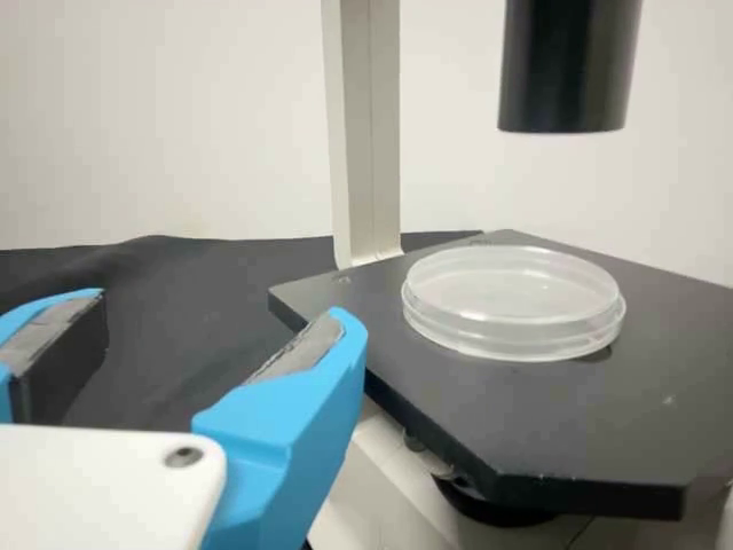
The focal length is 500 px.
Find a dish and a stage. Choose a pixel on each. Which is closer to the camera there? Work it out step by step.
Dish: pixel (512, 300), depth ≈ 21.4 cm
Stage: pixel (596, 425), depth ≈ 15.0 cm
Depths: 15.0 < 21.4
Answer: stage
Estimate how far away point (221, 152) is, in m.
0.99
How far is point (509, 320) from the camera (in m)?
0.18
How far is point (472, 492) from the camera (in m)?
0.21
